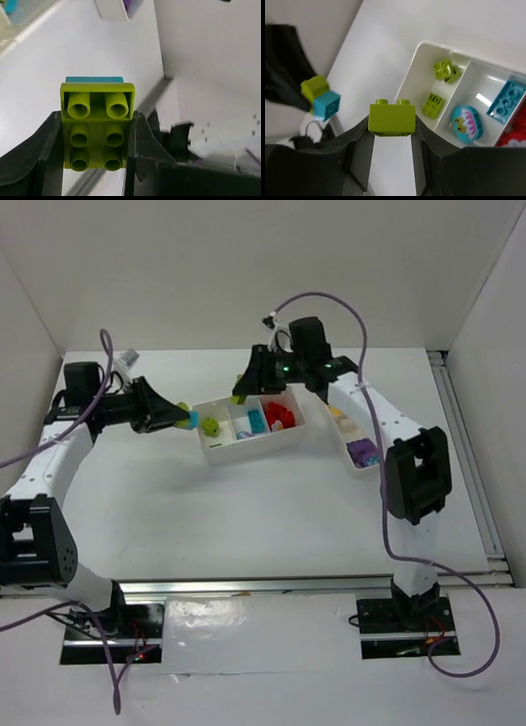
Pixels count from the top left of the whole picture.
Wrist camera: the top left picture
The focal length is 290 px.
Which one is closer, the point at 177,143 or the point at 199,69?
the point at 177,143

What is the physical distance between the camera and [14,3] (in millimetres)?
322

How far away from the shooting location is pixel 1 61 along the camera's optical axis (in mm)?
352

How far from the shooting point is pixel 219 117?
966 millimetres

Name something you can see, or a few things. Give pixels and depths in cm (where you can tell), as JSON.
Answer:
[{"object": "teal-blue brick", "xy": [93, 80]}, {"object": "lime green brick", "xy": [97, 126], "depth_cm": 12.1}]

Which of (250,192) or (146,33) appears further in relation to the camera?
(146,33)

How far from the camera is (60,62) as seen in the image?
1.493ft

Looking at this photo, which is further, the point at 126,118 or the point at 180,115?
the point at 180,115

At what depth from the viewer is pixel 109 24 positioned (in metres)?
0.59

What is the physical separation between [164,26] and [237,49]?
215 millimetres

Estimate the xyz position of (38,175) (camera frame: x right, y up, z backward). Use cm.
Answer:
(-2.3, -1.9, -7.0)

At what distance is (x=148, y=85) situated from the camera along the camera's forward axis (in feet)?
2.59

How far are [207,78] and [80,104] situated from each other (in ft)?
2.73

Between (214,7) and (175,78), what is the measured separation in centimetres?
25.2

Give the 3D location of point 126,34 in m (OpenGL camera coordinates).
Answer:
(-0.011, 0.145, -0.656)

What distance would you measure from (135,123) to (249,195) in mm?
88

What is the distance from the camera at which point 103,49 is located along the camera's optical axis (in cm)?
57.1

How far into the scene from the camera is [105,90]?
0.12 m
